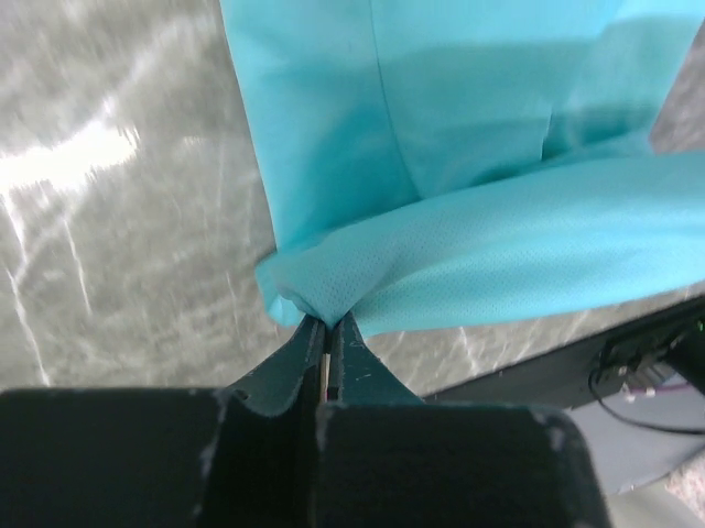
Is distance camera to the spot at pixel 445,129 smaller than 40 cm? yes
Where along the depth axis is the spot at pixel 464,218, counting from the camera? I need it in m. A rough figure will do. 0.16 m
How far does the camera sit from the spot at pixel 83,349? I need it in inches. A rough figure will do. 10 in
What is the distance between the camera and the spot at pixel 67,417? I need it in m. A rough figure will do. 0.03 m
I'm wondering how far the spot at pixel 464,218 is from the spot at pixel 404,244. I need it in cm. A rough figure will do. 3 cm
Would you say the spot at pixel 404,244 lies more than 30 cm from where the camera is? no
